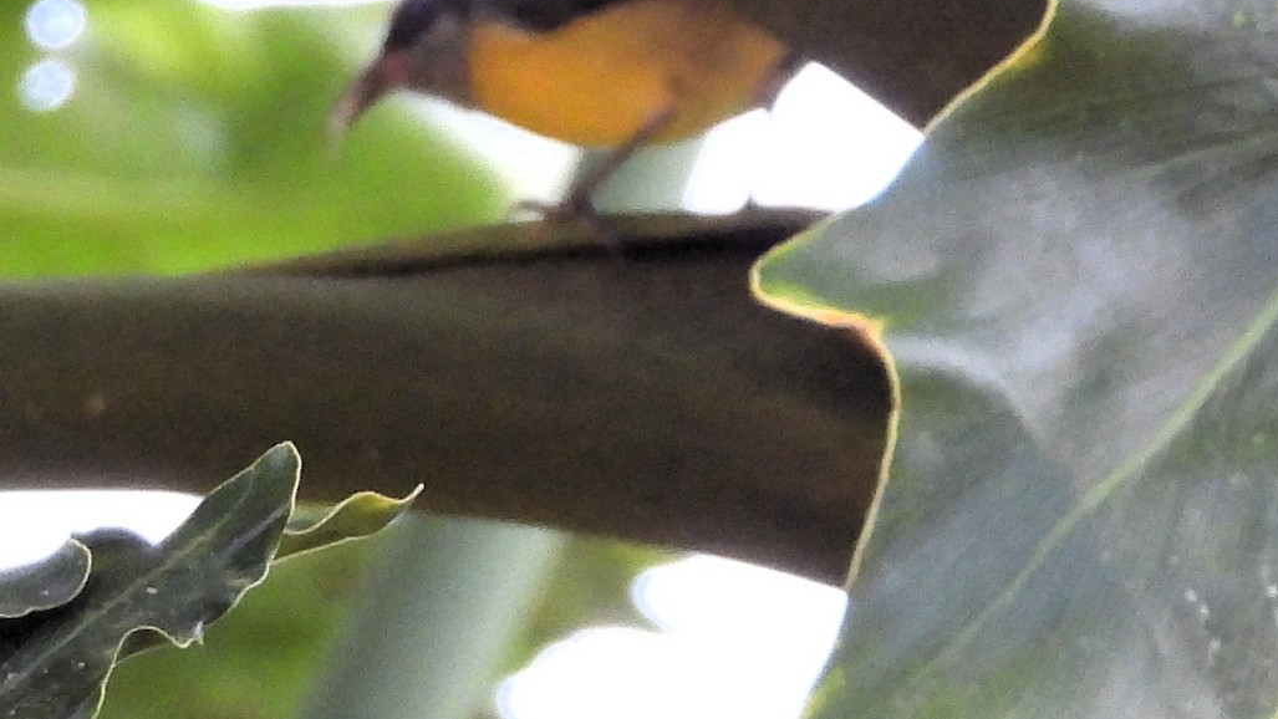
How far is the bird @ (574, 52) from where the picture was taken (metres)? Looks like 0.477 metres.
